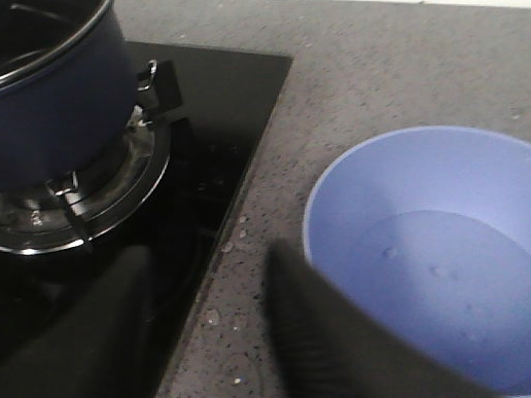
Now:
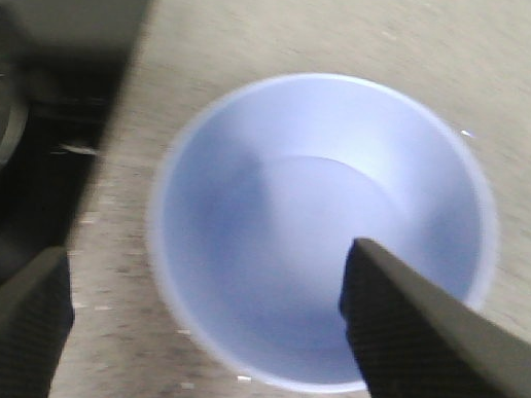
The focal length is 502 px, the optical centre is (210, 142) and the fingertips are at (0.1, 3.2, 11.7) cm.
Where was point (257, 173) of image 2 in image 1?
[389, 224]
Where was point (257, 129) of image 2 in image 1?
[386, 178]
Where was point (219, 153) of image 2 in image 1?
[350, 201]
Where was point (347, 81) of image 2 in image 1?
[471, 133]
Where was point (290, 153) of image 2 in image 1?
[421, 207]
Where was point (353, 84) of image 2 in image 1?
[477, 136]
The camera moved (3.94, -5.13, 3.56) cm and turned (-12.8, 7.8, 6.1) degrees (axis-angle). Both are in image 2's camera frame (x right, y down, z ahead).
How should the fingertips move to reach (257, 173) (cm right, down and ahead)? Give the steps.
In image 1: (389, 224)
Lens distortion: small
Without the rotation = (389, 224) rotated by (12.8, -7.8, -6.1) degrees = (315, 95)
Shift in y = 95 - 173 = -78 px
Pixels from centre = 95 - 142 = -47 px
Depth = (focal length * move down - pixels from centre * move ahead) / shift = (502 * (-5.13) - (-47) * 3.56) / (-78) = (-2575.26 - (-167.32)) / (-78) = -2407.94 / (-78) = 30.9 cm
Right of the camera = (x - centre x) * depth / focal length = (257 - 210) * 30.9 / 502 = 2.9 cm
Down from the camera = (y - centre y) * depth / focal length = (173 - 142) * 30.9 / 502 = 1.9 cm
From the fingertips = (right, down, depth) - fingertips = (2.9, 1.9, 30.9) - (0.1, 3.2, 11.7) = (2.8, -1.3, 19.2) cm
Would the fingertips close on that exact spot? no
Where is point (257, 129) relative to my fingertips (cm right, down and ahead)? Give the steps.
In image 1: (386, 178)
Lens distortion: small
Without the rotation = (386, 178) rotated by (12.8, -7.8, -6.1) degrees = (311, 51)
Shift in y = 51 - 129 = -78 px
Pixels from centre = 51 - 142 = -91 px
Depth = (focal length * move down - pixels from centre * move ahead) / shift = (502 * (-5.13) - (-91) * 3.56) / (-78) = (-2575.26 - (-323.96)) / (-78) = -2251.3 / (-78) = 28.9 cm
Right of the camera = (x - centre x) * depth / focal length = (257 - 210) * 28.9 / 502 = 2.7 cm
Down from the camera = (y - centre y) * depth / focal length = (129 - 142) * 28.9 / 502 = -0.7 cm
From the fingertips = (right, down, depth) - fingertips = (2.7, -0.7, 28.9) - (0.1, 3.2, 11.7) = (2.6, -3.9, 17.2) cm
Would the fingertips close on that exact spot? no
